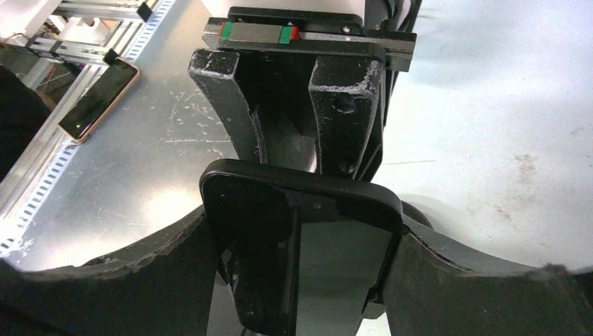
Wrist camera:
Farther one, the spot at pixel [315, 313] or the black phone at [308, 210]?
spot at pixel [315, 313]

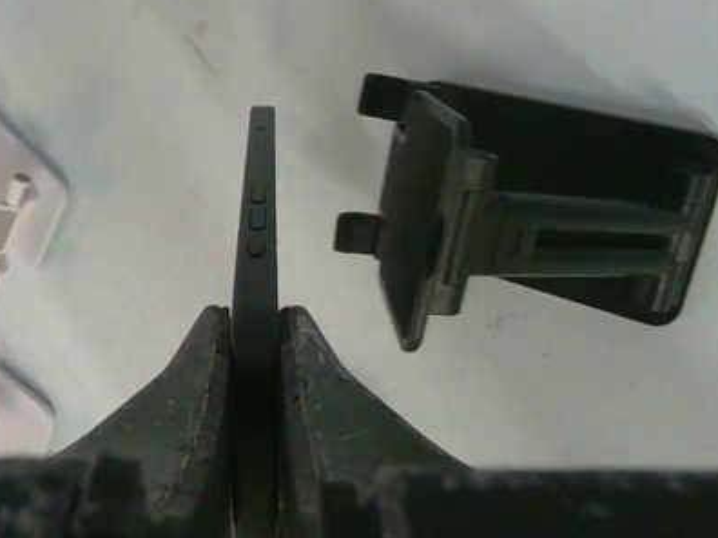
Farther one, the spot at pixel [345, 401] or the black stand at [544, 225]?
black stand at [544, 225]

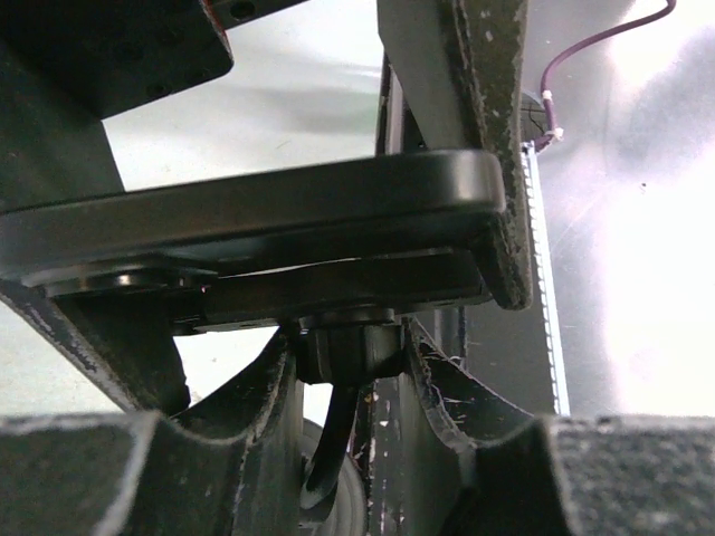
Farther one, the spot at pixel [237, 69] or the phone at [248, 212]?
spot at pixel [237, 69]

